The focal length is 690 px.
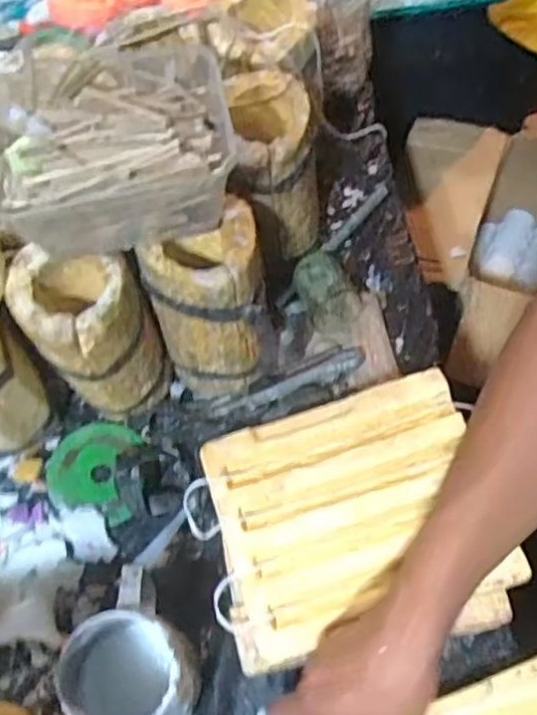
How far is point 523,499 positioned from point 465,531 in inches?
1.47

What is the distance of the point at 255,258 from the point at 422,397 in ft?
0.56

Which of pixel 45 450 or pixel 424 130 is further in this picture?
pixel 424 130

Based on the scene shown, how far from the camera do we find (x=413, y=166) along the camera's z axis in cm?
95.3

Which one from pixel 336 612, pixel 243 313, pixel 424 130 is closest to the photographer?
pixel 336 612

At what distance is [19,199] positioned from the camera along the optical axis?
479mm

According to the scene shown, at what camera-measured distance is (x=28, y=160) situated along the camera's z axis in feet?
1.57

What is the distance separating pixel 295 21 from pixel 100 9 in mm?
303

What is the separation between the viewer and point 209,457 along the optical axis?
54.5 cm

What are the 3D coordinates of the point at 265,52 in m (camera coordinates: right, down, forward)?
(0.000, -0.239, 0.608)

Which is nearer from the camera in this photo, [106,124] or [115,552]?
[106,124]

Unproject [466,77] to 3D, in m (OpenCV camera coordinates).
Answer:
(0.248, -0.339, 0.920)

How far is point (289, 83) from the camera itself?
0.59m

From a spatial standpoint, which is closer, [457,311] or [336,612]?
[336,612]

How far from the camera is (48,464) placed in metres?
0.62

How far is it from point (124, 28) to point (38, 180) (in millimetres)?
210

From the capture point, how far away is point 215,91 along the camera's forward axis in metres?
0.53

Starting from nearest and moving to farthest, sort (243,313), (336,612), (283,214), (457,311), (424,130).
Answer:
(336,612), (243,313), (283,214), (457,311), (424,130)

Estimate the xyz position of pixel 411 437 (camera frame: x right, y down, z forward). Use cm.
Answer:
(11.5, 6.5, 53.9)

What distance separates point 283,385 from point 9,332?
0.23 metres

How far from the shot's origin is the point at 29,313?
51.8 cm

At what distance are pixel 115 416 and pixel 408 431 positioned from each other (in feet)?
0.89

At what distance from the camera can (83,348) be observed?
0.51 m
